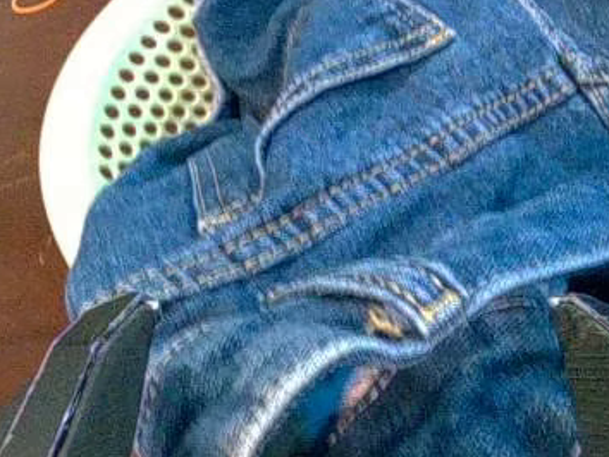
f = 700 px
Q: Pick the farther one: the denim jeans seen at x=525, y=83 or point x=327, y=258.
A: The denim jeans seen at x=525, y=83 sits farther back.
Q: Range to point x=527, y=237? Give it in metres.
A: It's roughly 0.161 metres from the lens.
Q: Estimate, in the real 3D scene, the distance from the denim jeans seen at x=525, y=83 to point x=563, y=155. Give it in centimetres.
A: 3.0 centimetres or so.
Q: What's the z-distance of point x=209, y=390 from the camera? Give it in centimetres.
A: It's about 12.8 centimetres away.
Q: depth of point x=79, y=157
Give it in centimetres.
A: Point x=79, y=157 sits about 24.8 centimetres away.
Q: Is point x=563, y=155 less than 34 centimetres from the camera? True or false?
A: true
